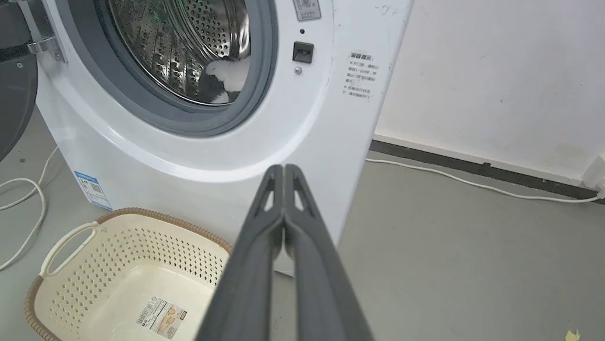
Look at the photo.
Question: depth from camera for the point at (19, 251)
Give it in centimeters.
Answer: 58.1 cm

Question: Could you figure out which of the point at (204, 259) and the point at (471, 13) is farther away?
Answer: the point at (471, 13)

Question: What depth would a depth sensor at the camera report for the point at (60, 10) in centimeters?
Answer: 36.2 cm

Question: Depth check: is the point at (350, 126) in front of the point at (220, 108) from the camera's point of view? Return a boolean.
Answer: true

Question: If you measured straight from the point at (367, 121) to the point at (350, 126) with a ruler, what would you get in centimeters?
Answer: 2.0 cm

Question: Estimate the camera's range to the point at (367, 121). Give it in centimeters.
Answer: 32.7 cm

